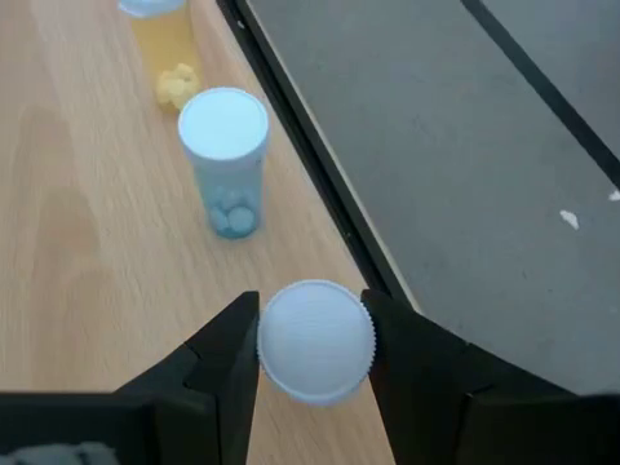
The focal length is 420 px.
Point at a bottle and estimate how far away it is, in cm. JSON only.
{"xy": [317, 339], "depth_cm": 9.1}
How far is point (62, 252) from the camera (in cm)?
16.8
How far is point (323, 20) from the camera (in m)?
1.491
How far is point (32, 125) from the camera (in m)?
0.191
